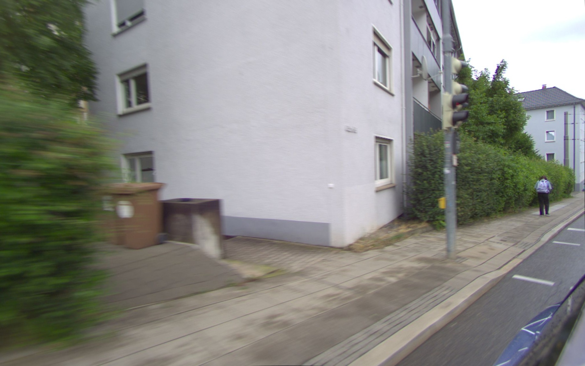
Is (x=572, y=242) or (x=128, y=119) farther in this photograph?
(x=128, y=119)

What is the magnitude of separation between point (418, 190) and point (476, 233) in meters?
1.83

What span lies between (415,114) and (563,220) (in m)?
6.45

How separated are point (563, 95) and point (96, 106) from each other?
61.3m

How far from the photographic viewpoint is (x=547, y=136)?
46890mm

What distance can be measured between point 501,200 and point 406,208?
207 inches

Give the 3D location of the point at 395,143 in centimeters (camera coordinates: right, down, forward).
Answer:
(342, -111, 969)

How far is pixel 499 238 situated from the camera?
742 cm

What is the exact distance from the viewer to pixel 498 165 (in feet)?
36.0

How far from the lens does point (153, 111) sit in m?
9.77

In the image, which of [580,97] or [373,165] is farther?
[580,97]

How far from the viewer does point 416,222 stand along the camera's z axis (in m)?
8.88

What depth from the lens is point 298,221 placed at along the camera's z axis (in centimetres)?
695

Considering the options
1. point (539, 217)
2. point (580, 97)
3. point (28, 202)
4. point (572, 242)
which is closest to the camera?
point (28, 202)

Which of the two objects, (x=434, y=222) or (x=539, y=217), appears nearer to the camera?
(x=434, y=222)

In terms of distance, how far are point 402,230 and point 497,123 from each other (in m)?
10.9

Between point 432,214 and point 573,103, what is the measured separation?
53.4 metres

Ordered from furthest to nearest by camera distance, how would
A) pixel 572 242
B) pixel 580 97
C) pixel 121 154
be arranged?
1. pixel 580 97
2. pixel 121 154
3. pixel 572 242

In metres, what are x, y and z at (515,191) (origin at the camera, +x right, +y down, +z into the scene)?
(9.59, 0.51, 12.81)

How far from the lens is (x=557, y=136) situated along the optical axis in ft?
152

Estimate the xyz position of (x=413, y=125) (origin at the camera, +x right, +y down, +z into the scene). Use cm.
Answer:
(432, -181, 1047)

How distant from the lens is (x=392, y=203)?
925 cm
